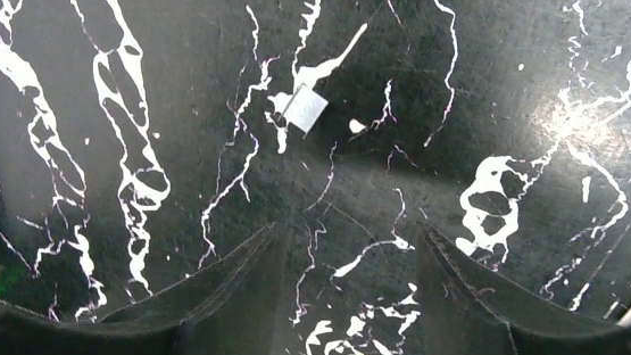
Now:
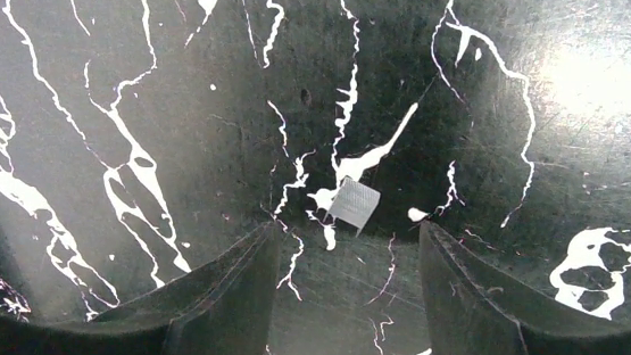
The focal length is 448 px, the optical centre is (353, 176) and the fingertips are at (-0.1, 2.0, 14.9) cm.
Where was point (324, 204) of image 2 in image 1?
[281, 108]
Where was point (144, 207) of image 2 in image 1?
[125, 94]
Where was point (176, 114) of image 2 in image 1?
[167, 8]
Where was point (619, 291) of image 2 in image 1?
[514, 218]
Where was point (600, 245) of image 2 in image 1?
[502, 172]
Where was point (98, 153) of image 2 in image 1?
[92, 36]
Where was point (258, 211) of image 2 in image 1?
[224, 108]
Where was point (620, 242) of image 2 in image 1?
[517, 171]
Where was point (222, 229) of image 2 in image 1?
[190, 123]
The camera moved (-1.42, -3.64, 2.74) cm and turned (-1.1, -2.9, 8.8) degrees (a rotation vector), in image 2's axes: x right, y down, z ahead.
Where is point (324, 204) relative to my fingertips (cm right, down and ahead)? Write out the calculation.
In image 1: (281, 108)
Lens distortion: small
With the camera's turn undone = (281, 108) rotated by (1.1, 2.9, -8.8) degrees = (294, 110)
Parallax in y = 110 − 204 = -94 px
Pixels from centre = 110 − 176 = -66 px
Depth = (focal length × move down − pixels from centre × move ahead) / parallax = (448 × (-3.64) − (-66) × 2.74) / (-94) = (-1630.72 − (-180.84)) / (-94) = -1449.88 / (-94) = 15.4 cm
Right of the camera = (x − centre x) × depth / focal length = (324 − 353) × 15.4 / 448 = -1.0 cm
Down from the camera = (y − centre y) × depth / focal length = (204 − 176) × 15.4 / 448 = 1.0 cm
From the fingertips = (right, down, depth) − fingertips = (-1.0, 1.0, 15.4) − (-0.1, 2.0, 14.9) = (-0.9, -1.0, 0.5) cm
Between the fingers? maybe
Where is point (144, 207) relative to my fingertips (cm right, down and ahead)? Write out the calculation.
In image 1: (125, 94)
Lens distortion: small
With the camera's turn undone = (125, 94) rotated by (1.1, 2.9, -8.8) degrees = (142, 121)
Parallax in y = 121 − 207 = -86 px
Pixels from centre = 121 − 176 = -55 px
Depth = (focal length × move down − pixels from centre × move ahead) / parallax = (448 × (-3.64) − (-55) × 2.74) / (-86) = (-1630.72 − (-150.7)) / (-86) = -1480.02 / (-86) = 17.2 cm
Right of the camera = (x − centre x) × depth / focal length = (144 − 353) × 17.2 / 448 = -8.0 cm
Down from the camera = (y − centre y) × depth / focal length = (207 − 176) × 17.2 / 448 = 1.2 cm
From the fingertips = (right, down, depth) − fingertips = (-8.0, 1.2, 17.2) − (-0.1, 2.0, 14.9) = (-7.9, -0.8, 2.3) cm
Between the fingers? no
